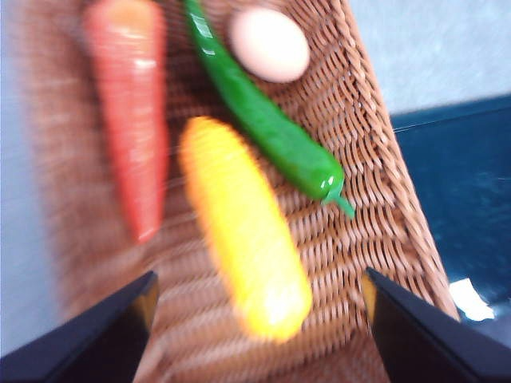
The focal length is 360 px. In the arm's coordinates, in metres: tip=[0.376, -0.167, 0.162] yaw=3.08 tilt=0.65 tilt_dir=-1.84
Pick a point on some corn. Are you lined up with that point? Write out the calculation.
Corn: at (242, 221)
Where the gripper would land if lowered vertically: (243, 284)
Offset right in the image ≈ 0.000 m
Offset up in the image ≈ 0.034 m
Image right, in the arm's axes = (cos(yaw), sin(yaw)) = (cos(3.08), sin(3.08)) = (-0.998, 0.062)
Image up, in the arm's axes = (-sin(yaw), cos(yaw)) = (-0.062, -0.998)
Move = offset right · image right + offset up · image up = 0.000 · (-0.998, 0.062) + 0.034 · (-0.062, -0.998) = (-0.002, -0.034) m
Target = tip + move = (0.376, -0.167) + (-0.002, -0.034) = (0.374, -0.201) m
Distance to move = √((-0.002)² + (-0.034)²) = 0.034 m
Lined up (within 0.02 m)? 0.034 ≥ 0.02, so no
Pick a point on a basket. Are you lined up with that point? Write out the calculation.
Basket: at (197, 343)
Where the gripper would land if lowered vertically: (243, 284)
Offset right in the image ≈ -0.024 m
Offset up in the image ≈ -0.036 m
Image right, in the arm's axes = (cos(yaw), sin(yaw)) = (cos(3.08), sin(3.08)) = (-0.998, 0.062)
Image up, in the arm's axes = (-sin(yaw), cos(yaw)) = (-0.062, -0.998)
Move = offset right · image right + offset up · image up = -0.024 · (-0.998, 0.062) + (-0.036) · (-0.062, -0.998) = (0.026, 0.034) m
Target = tip + move = (0.376, -0.167) + (0.026, 0.034) = (0.402, -0.133) m
Distance to move = √(0.026² + 0.034²) = 0.043 m
Lined up (within 0.02 m)? 0.043 ≥ 0.02, so no
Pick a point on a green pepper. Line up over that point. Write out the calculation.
Green pepper: at (311, 167)
Where the gripper would land if lowered vertically: (243, 284)
Offset right in the image ≈ 0.044 m
Offset up in the image ≈ 0.070 m
Image right, in the arm's axes = (cos(yaw), sin(yaw)) = (cos(3.08), sin(3.08)) = (-0.998, 0.062)
Image up, in the arm's axes = (-sin(yaw), cos(yaw)) = (-0.062, -0.998)
Move = offset right · image right + offset up · image up = 0.044 · (-0.998, 0.062) + 0.070 · (-0.062, -0.998) = (-0.048, -0.067) m
Target = tip + move = (0.376, -0.167) + (-0.048, -0.067) = (0.328, -0.234) m
Distance to move = √((-0.048)² + (-0.067)²) = 0.082 m
Lined up already (within 0.02 m)? 0.082 ≥ 0.02, so no
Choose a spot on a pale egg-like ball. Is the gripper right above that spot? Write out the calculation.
Pale egg-like ball: at (268, 43)
Where the gripper would land if lowered vertically: (243, 284)
Offset right in the image ≈ 0.016 m
Offset up in the image ≈ 0.155 m
Image right, in the arm's axes = (cos(yaw), sin(yaw)) = (cos(3.08), sin(3.08)) = (-0.998, 0.062)
Image up, in the arm's axes = (-sin(yaw), cos(yaw)) = (-0.062, -0.998)
Move = offset right · image right + offset up · image up = 0.016 · (-0.998, 0.062) + 0.155 · (-0.062, -0.998) = (-0.026, -0.154) m
Target = tip + move = (0.376, -0.167) + (-0.026, -0.154) = (0.350, -0.321) m
Distance to move = √((-0.026)² + (-0.154)²) = 0.156 m
Lined up (within 0.02 m)? 0.156 ≥ 0.02, so no
